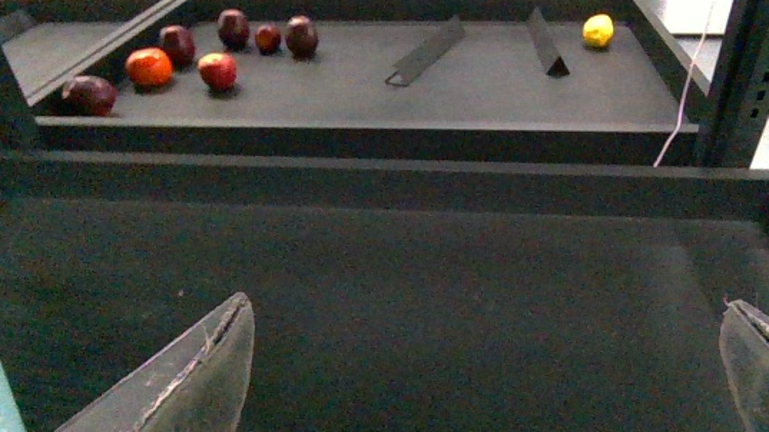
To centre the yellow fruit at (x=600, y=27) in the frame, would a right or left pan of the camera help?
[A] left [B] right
B
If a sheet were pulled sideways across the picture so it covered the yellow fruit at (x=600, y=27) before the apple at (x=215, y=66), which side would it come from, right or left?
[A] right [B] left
A
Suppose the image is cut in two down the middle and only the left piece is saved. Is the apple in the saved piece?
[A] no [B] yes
B
